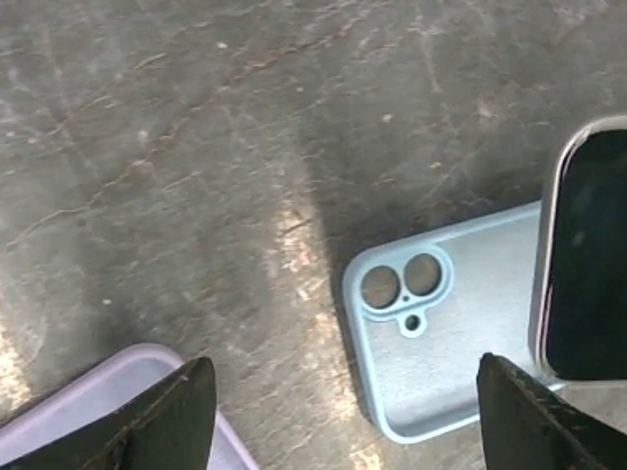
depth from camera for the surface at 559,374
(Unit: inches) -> Roughly 6.4 in from the viewpoint.
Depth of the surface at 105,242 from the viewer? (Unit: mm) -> Depth: 213 mm.
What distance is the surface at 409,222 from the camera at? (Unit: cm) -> 24.5 cm or so.
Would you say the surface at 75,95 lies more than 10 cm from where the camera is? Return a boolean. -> true
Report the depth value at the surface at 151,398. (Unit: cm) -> Estimated at 11.8 cm.
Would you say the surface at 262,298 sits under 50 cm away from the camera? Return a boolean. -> true
